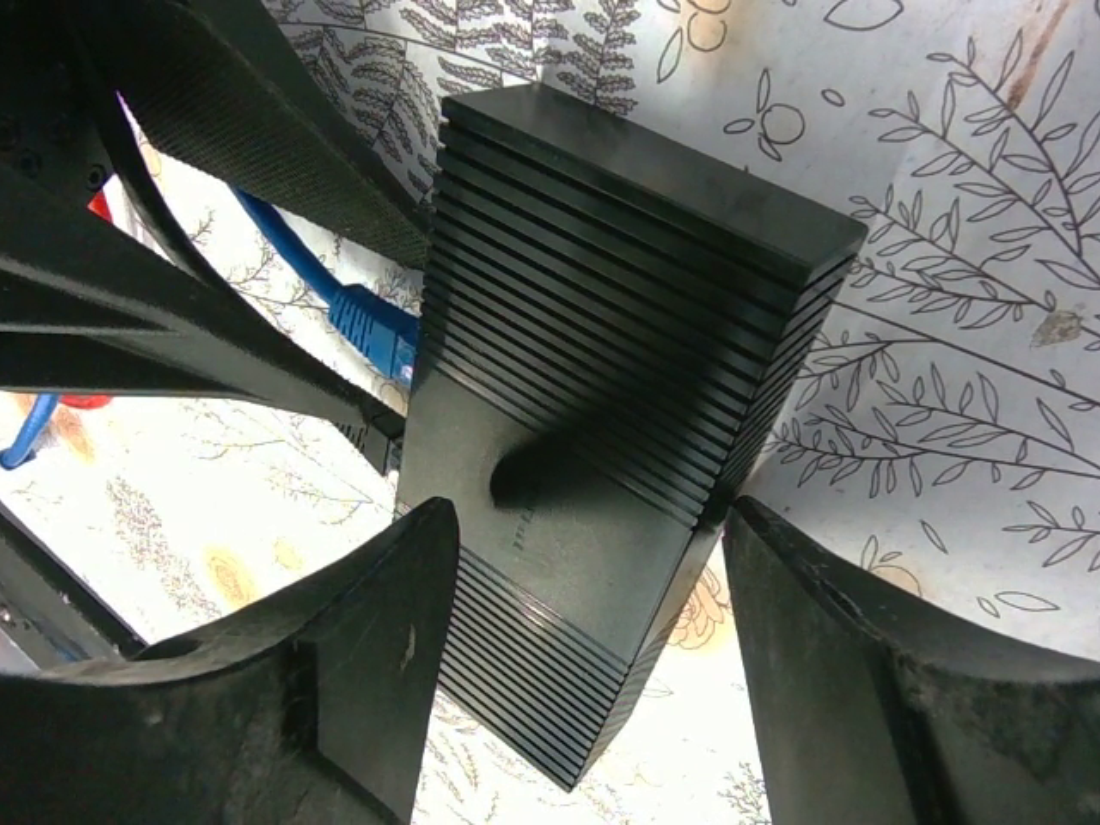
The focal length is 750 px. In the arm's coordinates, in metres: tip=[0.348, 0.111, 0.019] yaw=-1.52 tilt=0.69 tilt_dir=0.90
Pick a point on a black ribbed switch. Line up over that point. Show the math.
Black ribbed switch: at (635, 270)
Where the gripper would land: (590, 512)
Error right in the picture ≈ 0.015 m
Error up in the picture ≈ 0.052 m
Picture right, in the arm's axes = (cos(yaw), sin(yaw)) = (cos(-1.52), sin(-1.52)) = (0.051, -0.999)
Picture up, in the arm's axes = (-sin(yaw), cos(yaw)) = (0.999, 0.051)
Move = error right × picture right + error up × picture up = 0.015 × (0.051, -0.999) + 0.052 × (0.999, 0.051) = (0.053, -0.012) m
Target = tip + move = (0.348, 0.111) + (0.053, -0.012) = (0.401, 0.099) m
Length of the move = √(0.053² + (-0.012)²) = 0.054 m
Lined up to begin with (within 0.02 m)? 0.054 ≥ 0.02, so no
